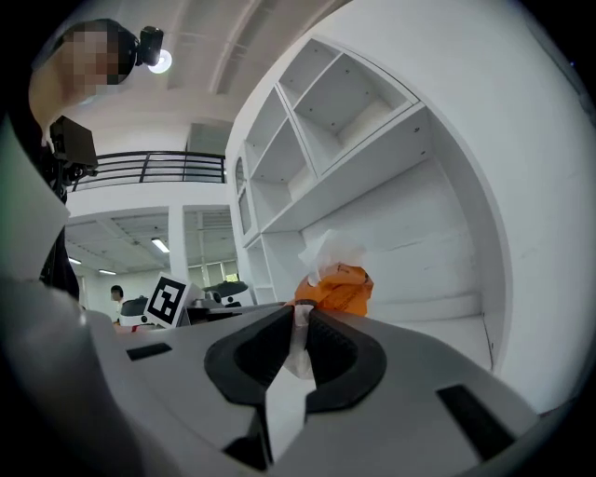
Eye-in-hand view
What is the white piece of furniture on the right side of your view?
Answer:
A shelving unit with open compartments.
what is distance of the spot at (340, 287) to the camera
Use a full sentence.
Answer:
The camera is separated from the spot at (340, 287) by 11.0 cm.
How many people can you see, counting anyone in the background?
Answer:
Two people.
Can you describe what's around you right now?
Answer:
I'm looking up through a wide fisheye view at a white shelving unit with open compartments, with a crumpled orange and whitish item just beyond my gripper. A person wearing something on their head is at the upper left, and behind them is a bright indoor space with an upper-level railing, ceiling lights and someone else farther back.
